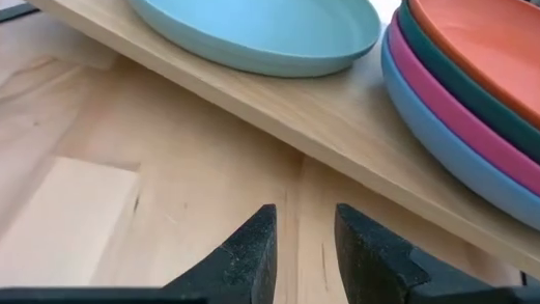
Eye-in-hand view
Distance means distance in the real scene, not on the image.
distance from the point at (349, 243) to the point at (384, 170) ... 9 cm
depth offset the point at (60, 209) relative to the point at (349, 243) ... 8 cm
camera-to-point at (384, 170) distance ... 17 cm
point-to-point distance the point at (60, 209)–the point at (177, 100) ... 10 cm
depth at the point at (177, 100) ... 24 cm
